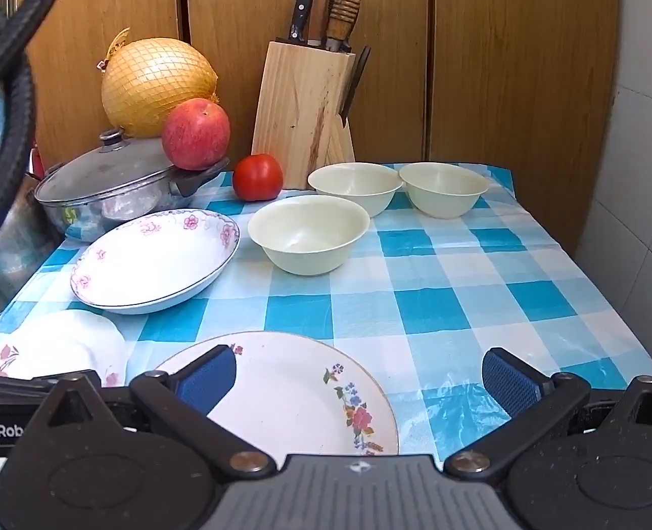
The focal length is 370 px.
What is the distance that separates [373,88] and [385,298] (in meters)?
0.38

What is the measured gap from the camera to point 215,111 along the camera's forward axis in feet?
1.33

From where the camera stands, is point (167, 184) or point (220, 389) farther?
point (167, 184)

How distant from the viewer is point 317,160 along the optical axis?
0.52 meters

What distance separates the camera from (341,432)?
0.698 feet

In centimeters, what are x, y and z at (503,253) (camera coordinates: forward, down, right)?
(38.9, -1.3, 19.7)

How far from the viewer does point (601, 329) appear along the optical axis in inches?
10.73

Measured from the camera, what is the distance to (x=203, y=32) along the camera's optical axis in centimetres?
48.9

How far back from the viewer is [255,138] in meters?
0.52

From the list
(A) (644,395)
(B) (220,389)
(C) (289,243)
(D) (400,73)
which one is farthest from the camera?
(D) (400,73)

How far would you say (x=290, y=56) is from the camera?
449 millimetres

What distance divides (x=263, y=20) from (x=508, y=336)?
54.0cm

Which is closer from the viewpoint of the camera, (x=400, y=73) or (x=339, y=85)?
(x=339, y=85)

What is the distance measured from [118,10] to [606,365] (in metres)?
0.82

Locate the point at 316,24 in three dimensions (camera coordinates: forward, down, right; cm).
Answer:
(46.5, -34.5, -2.1)

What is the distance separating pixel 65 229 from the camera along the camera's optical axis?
0.40 m

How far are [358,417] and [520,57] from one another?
0.60 metres

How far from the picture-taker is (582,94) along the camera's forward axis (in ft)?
1.72

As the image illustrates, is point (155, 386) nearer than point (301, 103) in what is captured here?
Yes

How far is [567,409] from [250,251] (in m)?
0.37

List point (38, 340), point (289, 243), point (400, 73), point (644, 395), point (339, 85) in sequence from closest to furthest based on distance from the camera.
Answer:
point (644, 395), point (38, 340), point (289, 243), point (339, 85), point (400, 73)

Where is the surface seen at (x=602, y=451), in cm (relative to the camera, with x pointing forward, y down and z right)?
(4.8, 3.4, 4.8)

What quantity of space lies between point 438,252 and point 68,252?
18.91 inches
